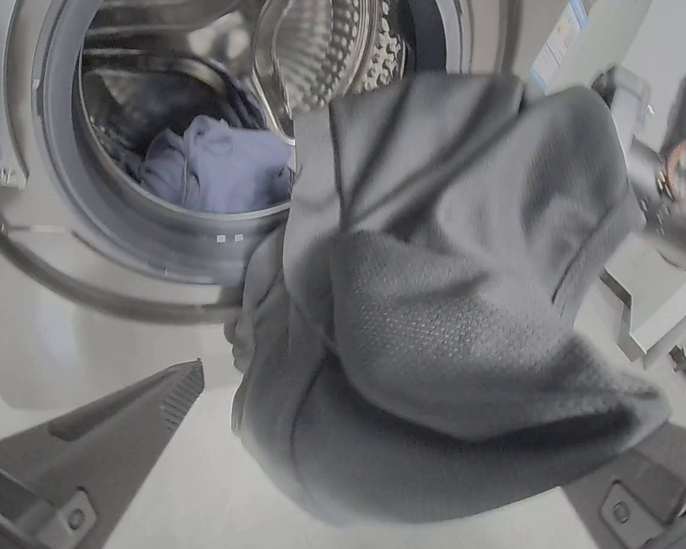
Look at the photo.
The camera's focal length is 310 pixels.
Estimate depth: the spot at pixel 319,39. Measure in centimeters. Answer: about 41.4cm
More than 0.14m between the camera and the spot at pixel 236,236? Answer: yes
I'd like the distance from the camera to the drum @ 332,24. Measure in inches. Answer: about 15.8in
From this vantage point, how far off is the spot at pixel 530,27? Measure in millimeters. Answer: about 207mm
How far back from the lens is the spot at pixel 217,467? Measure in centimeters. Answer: about 42.7cm
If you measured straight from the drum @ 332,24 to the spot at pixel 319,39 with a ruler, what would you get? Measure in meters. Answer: about 0.034m
